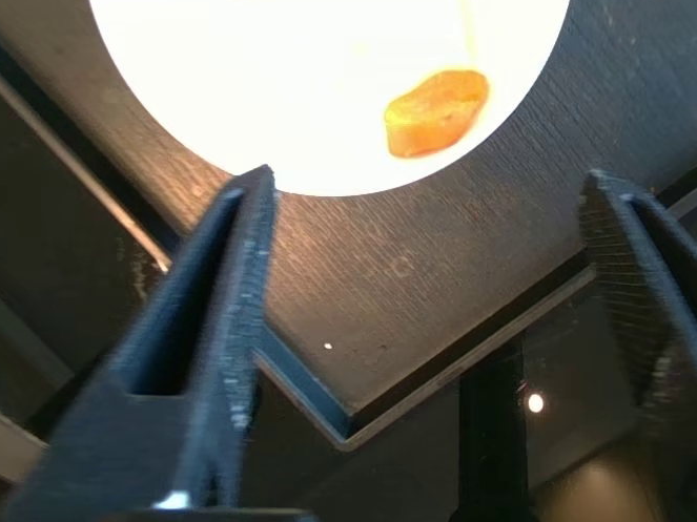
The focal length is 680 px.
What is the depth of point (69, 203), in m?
0.242
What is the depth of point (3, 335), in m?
0.261
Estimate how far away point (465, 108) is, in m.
0.176
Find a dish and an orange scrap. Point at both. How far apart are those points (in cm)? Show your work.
Dish: pixel (179, 44), depth ~ 19.1 cm
Orange scrap: pixel (436, 109), depth ~ 18.4 cm
Offset in the image plane ~ 7.5 cm
Depth offset = 19.1 - 18.4 = 0.7 cm
Total distance = sqrt(offset in the image plane**2 + depth offset**2) = sqrt(7.5**2 + 0.7**2) = 7.5 cm
